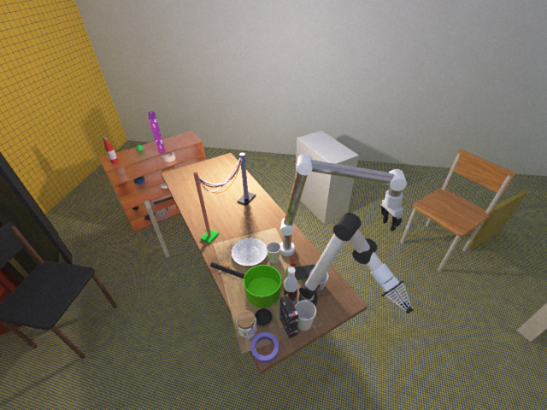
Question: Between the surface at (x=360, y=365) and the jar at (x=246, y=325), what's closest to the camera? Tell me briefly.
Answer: Should be the jar at (x=246, y=325).

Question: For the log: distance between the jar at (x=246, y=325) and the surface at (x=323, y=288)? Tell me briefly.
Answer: Just about 0.42 m.

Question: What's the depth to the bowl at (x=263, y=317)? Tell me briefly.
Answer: 1.30 m, roughly.

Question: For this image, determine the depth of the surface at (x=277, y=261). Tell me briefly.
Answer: Close to 1.53 m.

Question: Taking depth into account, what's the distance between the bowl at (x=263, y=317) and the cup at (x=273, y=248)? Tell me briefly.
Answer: It comes to 0.36 m.

